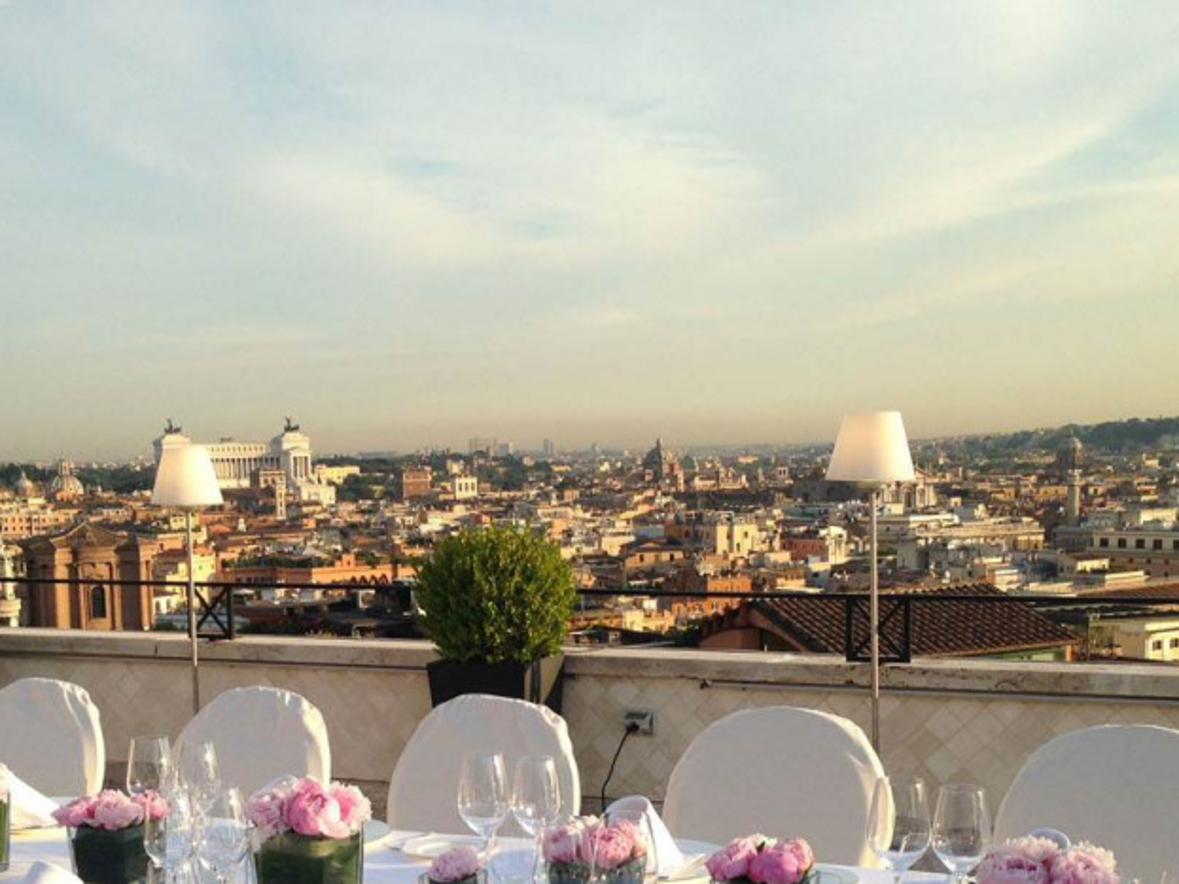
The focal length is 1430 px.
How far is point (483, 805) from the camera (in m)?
1.91
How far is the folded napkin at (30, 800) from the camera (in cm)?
253.9
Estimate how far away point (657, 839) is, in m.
2.12
